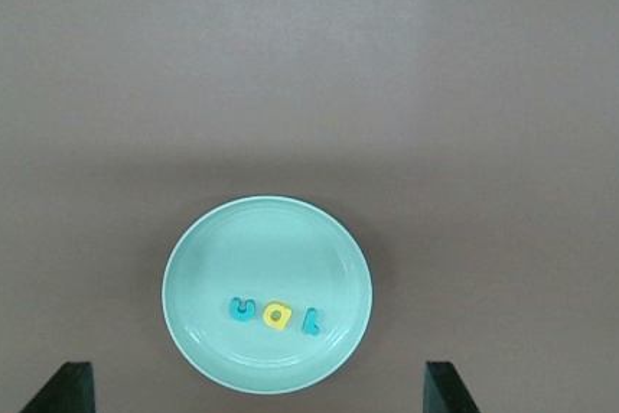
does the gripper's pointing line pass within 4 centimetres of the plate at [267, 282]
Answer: No.
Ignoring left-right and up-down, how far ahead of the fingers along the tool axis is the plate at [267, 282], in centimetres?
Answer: 37.7 centimetres in the pointing direction.
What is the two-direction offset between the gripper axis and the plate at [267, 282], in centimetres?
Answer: Go 1.8 centimetres left and 8.8 centimetres down.
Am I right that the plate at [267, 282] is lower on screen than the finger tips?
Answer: No.
